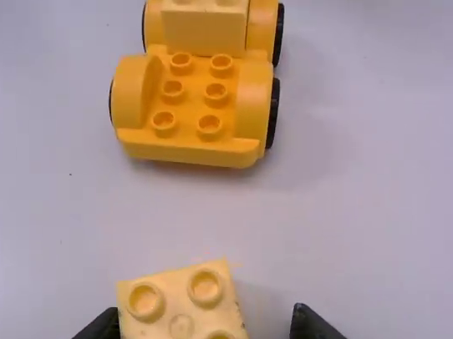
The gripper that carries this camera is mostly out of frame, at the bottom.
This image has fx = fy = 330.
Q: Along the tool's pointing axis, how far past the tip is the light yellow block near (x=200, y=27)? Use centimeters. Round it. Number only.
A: 7
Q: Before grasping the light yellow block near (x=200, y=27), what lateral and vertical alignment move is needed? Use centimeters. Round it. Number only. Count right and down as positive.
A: [+0, -8]
